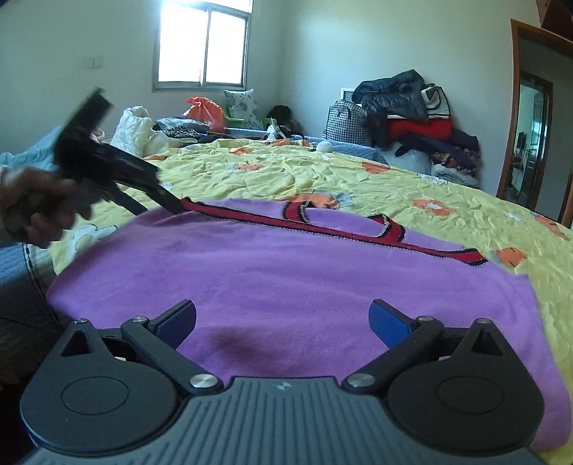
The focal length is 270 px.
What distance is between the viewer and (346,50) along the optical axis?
2.322m

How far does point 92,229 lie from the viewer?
0.322 metres

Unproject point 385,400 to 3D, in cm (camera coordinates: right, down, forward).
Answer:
(2.2, 3.4, 4.7)

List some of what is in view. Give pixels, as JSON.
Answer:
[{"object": "wrinkled yellow sheet", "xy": [394, 186]}, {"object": "bright window", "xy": [202, 43]}]

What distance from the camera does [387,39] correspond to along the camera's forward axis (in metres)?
1.994

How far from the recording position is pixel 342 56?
7.806 feet

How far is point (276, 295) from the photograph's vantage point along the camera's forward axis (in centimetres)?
21.9

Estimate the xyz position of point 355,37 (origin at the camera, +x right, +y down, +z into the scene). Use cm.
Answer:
(76.0, -218.1, 218.8)

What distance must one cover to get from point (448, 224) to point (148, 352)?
1.556 ft

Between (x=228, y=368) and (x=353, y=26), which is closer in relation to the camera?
(x=228, y=368)

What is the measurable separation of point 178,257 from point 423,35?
2.858 metres

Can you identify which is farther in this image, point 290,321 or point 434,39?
point 434,39

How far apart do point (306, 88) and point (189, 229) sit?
3103mm

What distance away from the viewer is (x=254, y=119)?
2619mm

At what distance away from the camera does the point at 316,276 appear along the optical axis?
0.244 meters

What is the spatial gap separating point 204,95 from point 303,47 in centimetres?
137.3

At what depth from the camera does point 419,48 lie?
6.015 feet

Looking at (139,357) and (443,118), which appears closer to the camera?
(139,357)
